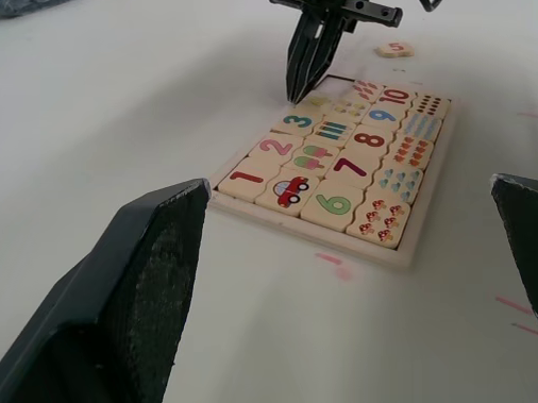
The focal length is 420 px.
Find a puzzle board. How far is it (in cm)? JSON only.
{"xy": [341, 173], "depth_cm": 26.4}
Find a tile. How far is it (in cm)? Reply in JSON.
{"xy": [332, 203], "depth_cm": 24.1}
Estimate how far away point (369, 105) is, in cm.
34.0
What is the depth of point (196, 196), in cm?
8.9
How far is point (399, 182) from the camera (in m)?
0.259
